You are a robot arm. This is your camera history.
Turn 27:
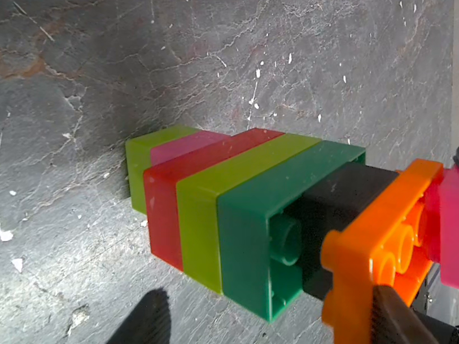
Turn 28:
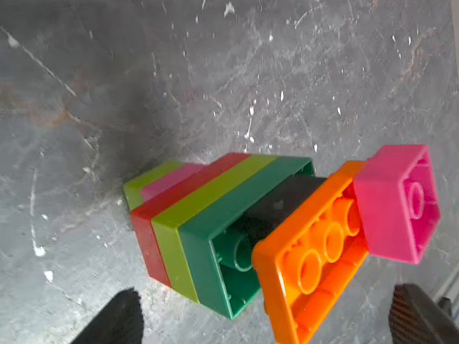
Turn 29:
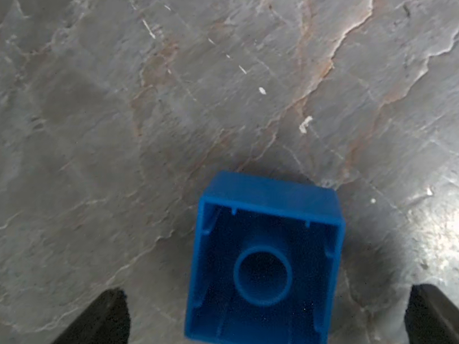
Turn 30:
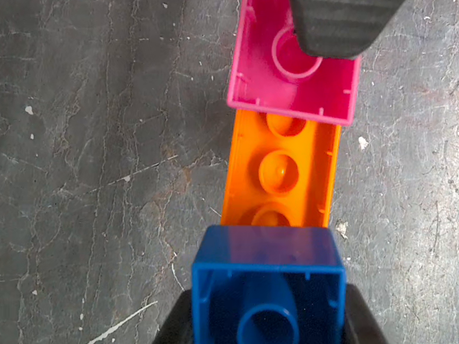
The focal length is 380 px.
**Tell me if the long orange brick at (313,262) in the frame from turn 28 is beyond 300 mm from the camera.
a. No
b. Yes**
a

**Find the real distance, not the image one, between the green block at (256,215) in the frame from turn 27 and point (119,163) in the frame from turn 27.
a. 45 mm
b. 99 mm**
b

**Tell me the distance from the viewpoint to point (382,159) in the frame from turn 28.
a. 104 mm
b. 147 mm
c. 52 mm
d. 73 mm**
b

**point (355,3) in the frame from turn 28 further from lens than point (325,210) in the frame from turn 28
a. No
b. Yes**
b

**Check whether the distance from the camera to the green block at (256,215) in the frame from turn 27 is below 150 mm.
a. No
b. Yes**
b

